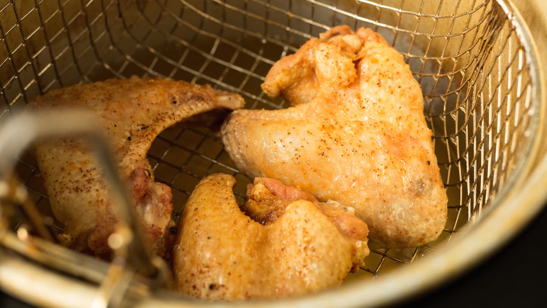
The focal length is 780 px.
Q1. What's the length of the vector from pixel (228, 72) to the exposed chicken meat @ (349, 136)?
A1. Close to 13.3cm.

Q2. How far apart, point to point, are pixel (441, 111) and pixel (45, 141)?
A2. My estimate is 21.8cm.

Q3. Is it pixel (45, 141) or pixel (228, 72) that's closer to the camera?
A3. Pixel (45, 141) is the nearer one.

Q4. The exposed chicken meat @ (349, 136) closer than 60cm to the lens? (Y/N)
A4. Y

